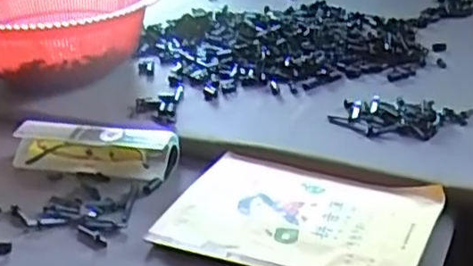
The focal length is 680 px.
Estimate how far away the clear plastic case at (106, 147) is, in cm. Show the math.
Endpoints: (18, 145), (179, 157)
Real size ≈ 15.3 cm
Apparent size = sqrt((179 - 18)^2 + (157 - 145)^2) = 161 px
Distance from the camera = focal length * real size / apparent size = 680 * 15.3 / 161 = 64.6 cm
